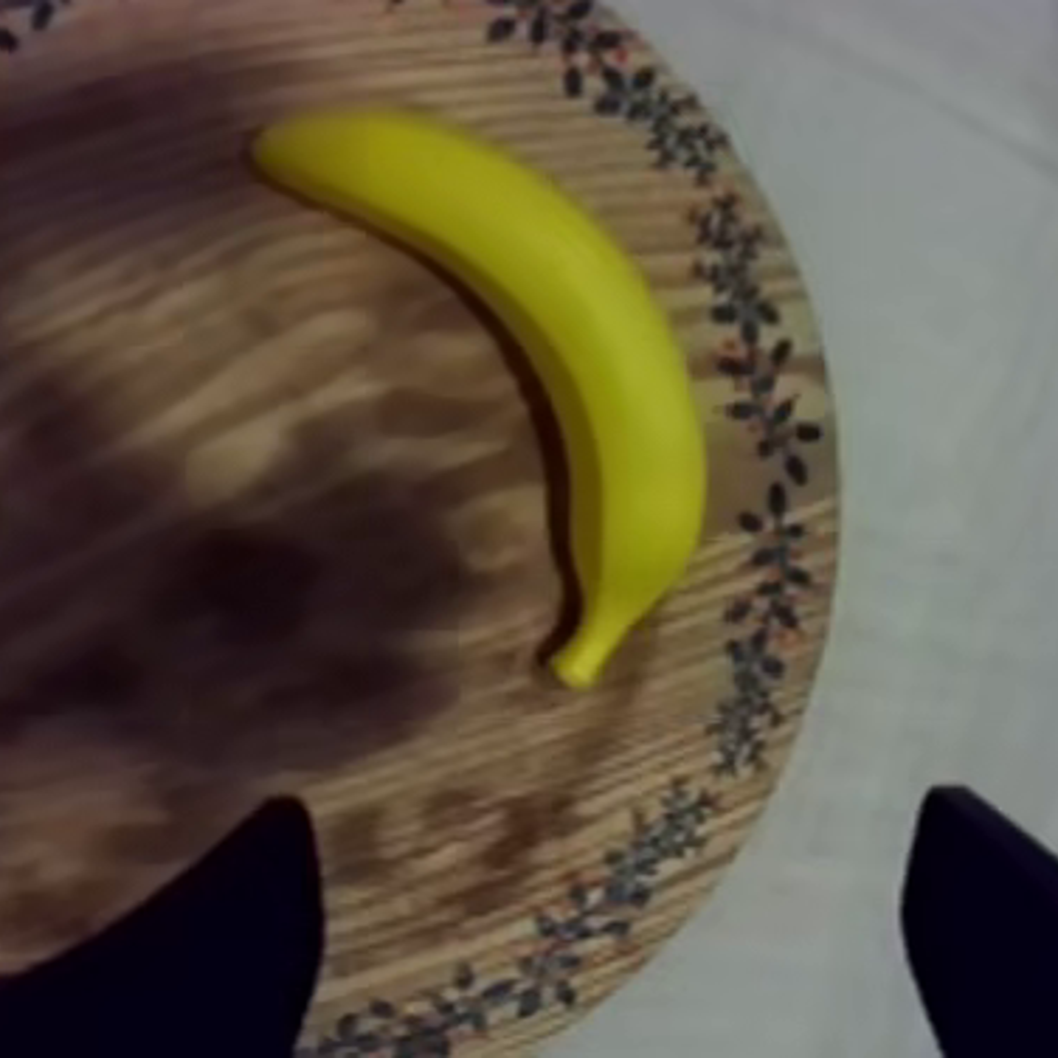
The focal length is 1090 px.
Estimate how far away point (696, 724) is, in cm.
30.2
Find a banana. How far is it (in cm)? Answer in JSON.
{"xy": [372, 164], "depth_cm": 24.4}
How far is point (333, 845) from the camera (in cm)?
26.9
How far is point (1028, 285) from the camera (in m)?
0.34
